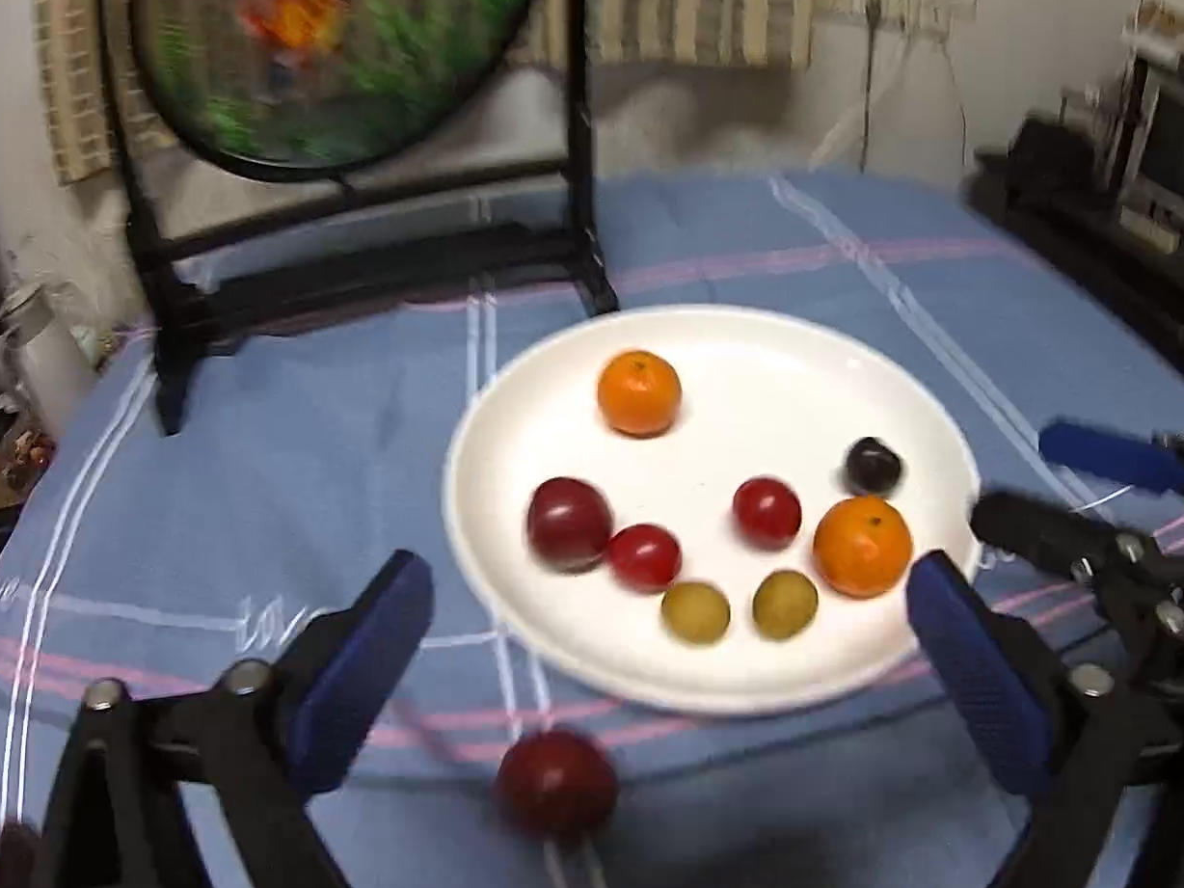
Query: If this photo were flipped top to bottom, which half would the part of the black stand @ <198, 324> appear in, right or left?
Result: left
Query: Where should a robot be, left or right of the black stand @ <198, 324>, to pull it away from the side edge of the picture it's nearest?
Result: right
